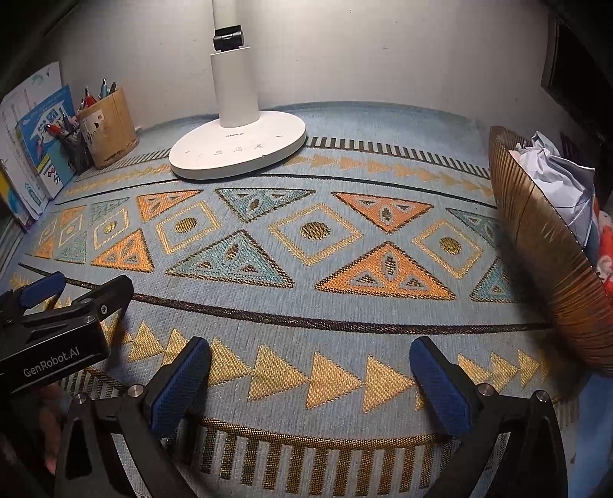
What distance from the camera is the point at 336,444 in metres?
0.086

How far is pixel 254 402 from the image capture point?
9.8cm

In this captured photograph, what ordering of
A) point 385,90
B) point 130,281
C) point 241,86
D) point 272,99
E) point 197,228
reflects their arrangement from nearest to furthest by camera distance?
point 130,281, point 197,228, point 241,86, point 385,90, point 272,99

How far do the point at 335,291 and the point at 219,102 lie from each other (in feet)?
0.836

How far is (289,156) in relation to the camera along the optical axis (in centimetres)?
21.6

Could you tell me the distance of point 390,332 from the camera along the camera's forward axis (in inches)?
4.62

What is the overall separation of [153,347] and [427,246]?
0.617 ft

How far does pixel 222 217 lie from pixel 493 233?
9.03 inches

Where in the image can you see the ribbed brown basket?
(544,261)

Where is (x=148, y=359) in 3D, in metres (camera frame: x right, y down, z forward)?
(-0.093, 0.050, 0.106)

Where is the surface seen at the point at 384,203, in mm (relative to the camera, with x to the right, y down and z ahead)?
(59, -54, 175)

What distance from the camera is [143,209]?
18.0 cm

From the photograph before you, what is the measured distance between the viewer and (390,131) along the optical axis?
25.8 cm

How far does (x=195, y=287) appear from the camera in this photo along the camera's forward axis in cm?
13.3

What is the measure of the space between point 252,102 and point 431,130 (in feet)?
0.786

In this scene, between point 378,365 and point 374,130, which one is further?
point 374,130

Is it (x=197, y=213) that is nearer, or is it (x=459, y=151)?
(x=197, y=213)

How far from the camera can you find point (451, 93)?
0.700ft
